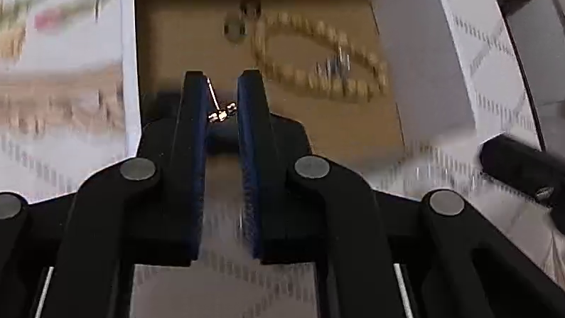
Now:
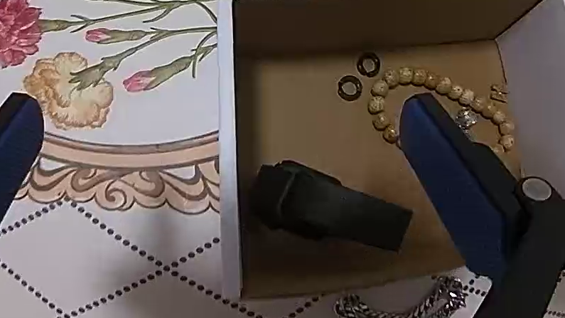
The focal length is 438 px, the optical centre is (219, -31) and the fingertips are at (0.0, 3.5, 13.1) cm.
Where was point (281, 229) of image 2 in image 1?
[177, 145]
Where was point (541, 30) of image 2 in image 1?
out of view
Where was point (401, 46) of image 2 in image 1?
out of view
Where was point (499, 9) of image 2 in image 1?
out of view
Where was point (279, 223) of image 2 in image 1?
[175, 136]
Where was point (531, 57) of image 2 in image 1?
[399, 10]
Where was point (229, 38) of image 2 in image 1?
out of view
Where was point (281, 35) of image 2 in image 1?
out of view
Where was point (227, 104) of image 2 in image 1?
[128, 30]
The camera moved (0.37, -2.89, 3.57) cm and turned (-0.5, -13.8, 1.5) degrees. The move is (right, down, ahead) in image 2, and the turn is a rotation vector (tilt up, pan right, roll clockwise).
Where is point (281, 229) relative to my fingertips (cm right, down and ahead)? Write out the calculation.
In image 1: (177, 145)
Lens distortion: too large to triangulate
Depth ≈ 16.9 cm
Right of the camera ≈ 2.8 cm
Down from the camera ≈ 11.6 cm
From the fingertips = (right, down, depth) − fingertips = (2.8, 11.6, 16.9) − (0.0, 3.5, 13.1) = (2.8, 8.1, 3.8) cm
Would the fingertips close on that exact spot? no
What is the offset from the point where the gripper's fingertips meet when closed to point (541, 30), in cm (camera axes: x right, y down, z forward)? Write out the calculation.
In image 1: out of view, so can't triangulate
Depth ≈ 18.5 cm
Right of the camera ≈ 17.2 cm
Down from the camera ≈ 3.3 cm
From the fingertips = (right, down, depth) − fingertips = (17.2, 3.3, 18.5) − (0.0, 3.5, 13.1) = (17.2, -0.2, 5.4) cm
Would the fingertips close on that exact spot? no
